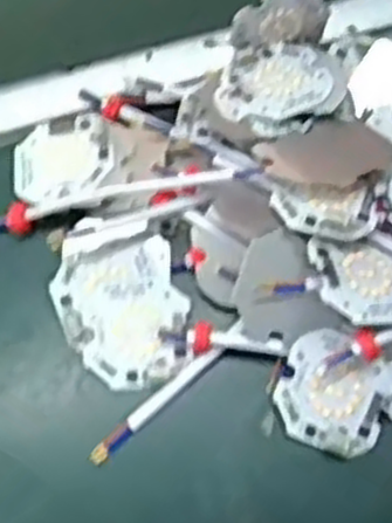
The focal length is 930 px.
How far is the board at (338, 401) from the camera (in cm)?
39.8
